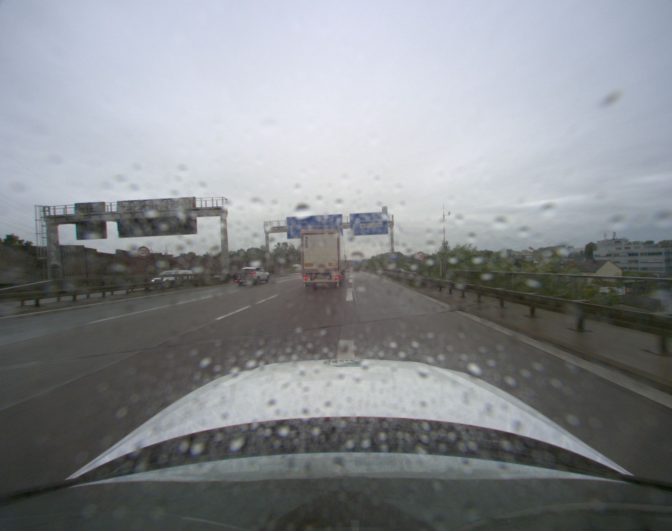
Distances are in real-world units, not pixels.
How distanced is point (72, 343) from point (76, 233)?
34307mm

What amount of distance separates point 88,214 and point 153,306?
89.1ft

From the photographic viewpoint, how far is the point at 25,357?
4.41 meters

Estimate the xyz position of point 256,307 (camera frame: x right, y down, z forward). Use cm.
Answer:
(-315, 160, 942)

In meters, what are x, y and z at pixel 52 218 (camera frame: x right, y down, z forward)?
(-31.88, -4.95, 27.83)

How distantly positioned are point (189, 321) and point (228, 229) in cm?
3702

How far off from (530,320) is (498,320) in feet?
2.20

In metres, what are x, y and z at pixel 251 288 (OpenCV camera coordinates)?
(-6.47, 1.75, 18.30)

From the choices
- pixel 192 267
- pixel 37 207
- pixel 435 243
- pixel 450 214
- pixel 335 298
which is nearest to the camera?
pixel 335 298

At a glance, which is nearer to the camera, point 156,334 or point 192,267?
point 156,334

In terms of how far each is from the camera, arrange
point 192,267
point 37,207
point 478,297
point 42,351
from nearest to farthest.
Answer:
point 42,351
point 478,297
point 37,207
point 192,267

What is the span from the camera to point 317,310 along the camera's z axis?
8589 mm

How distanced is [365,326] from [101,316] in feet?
28.3

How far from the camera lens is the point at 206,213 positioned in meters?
26.8

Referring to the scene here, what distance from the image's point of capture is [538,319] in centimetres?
610

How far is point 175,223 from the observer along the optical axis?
28.1 meters

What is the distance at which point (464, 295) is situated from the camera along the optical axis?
36.2ft

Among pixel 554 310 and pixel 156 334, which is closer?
pixel 554 310

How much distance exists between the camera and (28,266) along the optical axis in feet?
86.6

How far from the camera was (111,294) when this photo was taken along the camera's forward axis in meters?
14.9

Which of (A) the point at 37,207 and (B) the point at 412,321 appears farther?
(A) the point at 37,207

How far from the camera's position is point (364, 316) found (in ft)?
24.2

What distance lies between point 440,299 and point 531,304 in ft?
14.8
